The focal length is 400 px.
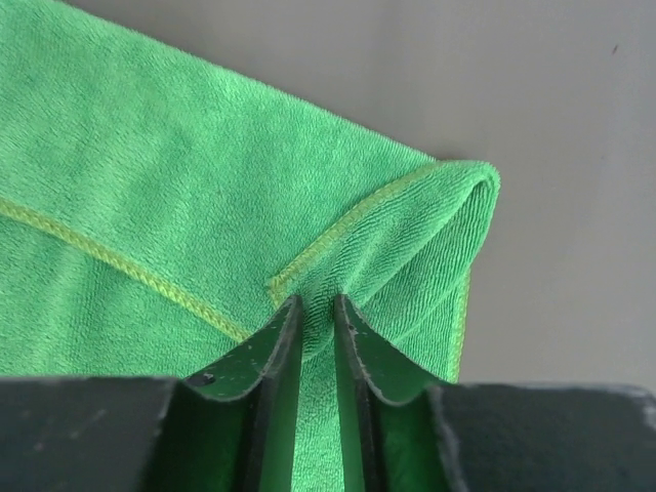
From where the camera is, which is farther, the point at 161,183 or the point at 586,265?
the point at 586,265

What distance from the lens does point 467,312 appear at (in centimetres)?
17.3

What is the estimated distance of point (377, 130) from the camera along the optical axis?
0.161 meters

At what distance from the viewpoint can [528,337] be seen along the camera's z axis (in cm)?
17.9

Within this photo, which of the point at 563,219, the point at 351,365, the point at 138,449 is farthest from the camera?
the point at 563,219

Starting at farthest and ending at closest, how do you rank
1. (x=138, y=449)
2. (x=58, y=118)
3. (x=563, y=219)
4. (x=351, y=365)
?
(x=563, y=219)
(x=58, y=118)
(x=351, y=365)
(x=138, y=449)

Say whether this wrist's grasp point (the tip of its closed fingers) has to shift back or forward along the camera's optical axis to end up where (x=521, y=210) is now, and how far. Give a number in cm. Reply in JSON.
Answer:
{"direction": "forward", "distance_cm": 2.5}

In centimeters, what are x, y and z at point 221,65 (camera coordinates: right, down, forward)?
(-3.9, -6.9, 14.9)

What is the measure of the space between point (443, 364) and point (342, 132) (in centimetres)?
10.5

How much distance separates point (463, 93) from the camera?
0.166m

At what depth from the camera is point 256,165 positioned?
0.496 feet

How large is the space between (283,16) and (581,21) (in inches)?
5.09

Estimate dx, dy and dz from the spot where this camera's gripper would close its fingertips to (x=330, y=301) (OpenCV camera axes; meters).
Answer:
(0.005, 0.000, 0.003)

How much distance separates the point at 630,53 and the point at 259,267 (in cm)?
18.8

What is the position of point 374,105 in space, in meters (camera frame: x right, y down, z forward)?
(0.019, -0.057, 0.160)

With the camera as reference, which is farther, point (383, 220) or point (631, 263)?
point (631, 263)

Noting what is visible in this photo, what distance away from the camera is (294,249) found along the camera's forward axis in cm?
15.7

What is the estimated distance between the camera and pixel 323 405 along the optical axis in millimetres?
164

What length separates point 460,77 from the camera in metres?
0.165

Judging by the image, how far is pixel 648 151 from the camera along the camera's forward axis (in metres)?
0.183

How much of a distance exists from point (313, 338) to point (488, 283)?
8.1 centimetres

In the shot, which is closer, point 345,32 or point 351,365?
point 351,365

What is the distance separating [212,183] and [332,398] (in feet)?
0.320

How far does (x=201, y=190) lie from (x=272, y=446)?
111 millimetres

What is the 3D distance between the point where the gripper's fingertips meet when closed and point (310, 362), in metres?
0.028

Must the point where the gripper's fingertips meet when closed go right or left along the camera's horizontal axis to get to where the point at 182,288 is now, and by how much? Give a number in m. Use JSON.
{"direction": "left", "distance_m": 0.051}

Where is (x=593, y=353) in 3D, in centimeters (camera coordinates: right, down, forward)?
(12.4, 4.9, 18.6)
